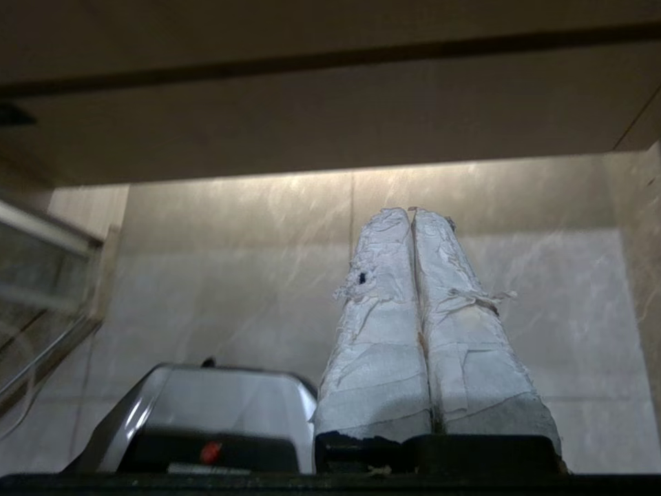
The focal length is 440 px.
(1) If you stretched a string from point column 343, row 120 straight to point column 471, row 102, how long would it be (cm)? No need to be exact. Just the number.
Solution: 18
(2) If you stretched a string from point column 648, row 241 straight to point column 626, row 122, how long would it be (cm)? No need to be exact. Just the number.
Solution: 24
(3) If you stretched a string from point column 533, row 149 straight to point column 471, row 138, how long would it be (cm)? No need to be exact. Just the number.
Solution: 12
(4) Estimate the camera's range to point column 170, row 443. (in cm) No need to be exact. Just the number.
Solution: 66
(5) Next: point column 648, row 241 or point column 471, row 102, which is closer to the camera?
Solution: point column 471, row 102
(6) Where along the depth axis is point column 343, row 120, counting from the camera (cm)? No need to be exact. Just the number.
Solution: 64
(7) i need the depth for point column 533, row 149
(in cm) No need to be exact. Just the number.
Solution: 69
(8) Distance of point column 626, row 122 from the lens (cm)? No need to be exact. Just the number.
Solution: 61
